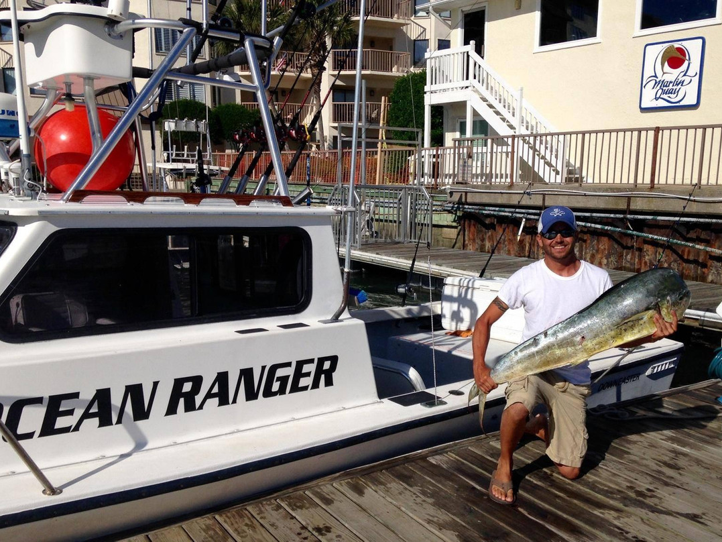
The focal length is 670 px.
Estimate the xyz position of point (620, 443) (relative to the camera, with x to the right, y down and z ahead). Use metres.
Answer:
(1.75, 1.16, 4.51)

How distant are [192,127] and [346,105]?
2936 cm

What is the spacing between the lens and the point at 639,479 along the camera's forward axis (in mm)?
3976

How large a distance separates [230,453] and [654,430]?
3.06 m

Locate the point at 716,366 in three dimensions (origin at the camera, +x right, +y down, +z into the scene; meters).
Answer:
(2.71, 0.73, 5.11)

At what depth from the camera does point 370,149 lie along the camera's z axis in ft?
65.6

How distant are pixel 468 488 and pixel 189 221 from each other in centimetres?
216

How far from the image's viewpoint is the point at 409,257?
1309 cm

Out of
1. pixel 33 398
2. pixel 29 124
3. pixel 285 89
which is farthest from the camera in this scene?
pixel 285 89

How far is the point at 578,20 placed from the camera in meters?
17.9

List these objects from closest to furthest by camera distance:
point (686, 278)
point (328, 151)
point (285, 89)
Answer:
point (686, 278), point (328, 151), point (285, 89)

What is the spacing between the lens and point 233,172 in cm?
524

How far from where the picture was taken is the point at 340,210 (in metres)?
4.08

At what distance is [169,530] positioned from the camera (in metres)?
3.25

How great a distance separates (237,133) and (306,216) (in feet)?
4.59

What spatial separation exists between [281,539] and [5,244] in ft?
6.41

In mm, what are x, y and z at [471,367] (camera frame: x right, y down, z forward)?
(902, 785, 5472)

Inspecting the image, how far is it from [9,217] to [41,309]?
1.56 feet

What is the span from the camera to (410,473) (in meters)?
3.93

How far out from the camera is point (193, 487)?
10.9 ft

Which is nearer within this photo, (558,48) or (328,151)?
(558,48)

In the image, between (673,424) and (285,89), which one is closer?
(673,424)

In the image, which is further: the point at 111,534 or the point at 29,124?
the point at 29,124
